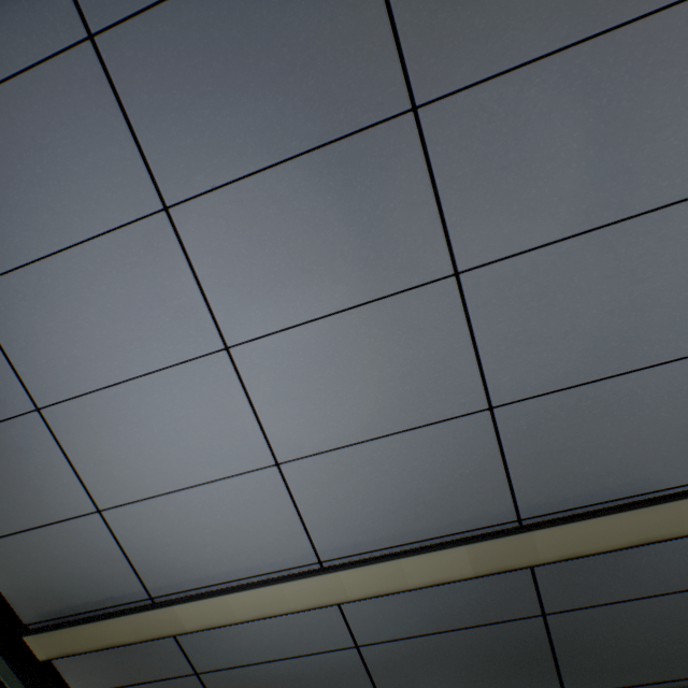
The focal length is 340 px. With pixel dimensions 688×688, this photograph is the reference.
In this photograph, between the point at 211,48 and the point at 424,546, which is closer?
the point at 211,48

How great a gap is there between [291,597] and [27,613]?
133 cm

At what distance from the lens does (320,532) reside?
54.9 inches

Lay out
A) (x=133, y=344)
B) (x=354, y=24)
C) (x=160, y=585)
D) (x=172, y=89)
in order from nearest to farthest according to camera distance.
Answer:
1. (x=354, y=24)
2. (x=172, y=89)
3. (x=133, y=344)
4. (x=160, y=585)

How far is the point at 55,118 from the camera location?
105 cm

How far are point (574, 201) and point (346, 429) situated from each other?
3.37ft

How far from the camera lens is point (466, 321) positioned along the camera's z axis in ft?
3.71

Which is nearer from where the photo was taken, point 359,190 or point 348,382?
point 359,190

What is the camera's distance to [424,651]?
1.53 metres

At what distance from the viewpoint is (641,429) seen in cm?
119

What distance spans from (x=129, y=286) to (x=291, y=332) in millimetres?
576

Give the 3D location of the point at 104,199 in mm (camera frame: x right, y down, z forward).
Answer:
(-768, -464, 1104)

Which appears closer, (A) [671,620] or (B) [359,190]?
(B) [359,190]

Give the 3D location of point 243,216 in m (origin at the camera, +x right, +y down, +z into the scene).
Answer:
(-0.32, -0.40, 1.09)

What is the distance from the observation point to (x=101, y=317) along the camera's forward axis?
1.21m

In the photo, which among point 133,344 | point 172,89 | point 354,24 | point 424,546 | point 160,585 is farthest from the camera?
point 160,585

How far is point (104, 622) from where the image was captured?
5.02ft

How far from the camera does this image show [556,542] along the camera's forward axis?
49.7 inches

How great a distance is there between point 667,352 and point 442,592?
1.24 metres

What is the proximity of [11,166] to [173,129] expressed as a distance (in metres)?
0.56

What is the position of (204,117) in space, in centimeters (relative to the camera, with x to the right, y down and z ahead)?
(-41, -67, 102)

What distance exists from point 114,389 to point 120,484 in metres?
0.42

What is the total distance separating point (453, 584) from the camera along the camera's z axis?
1420mm
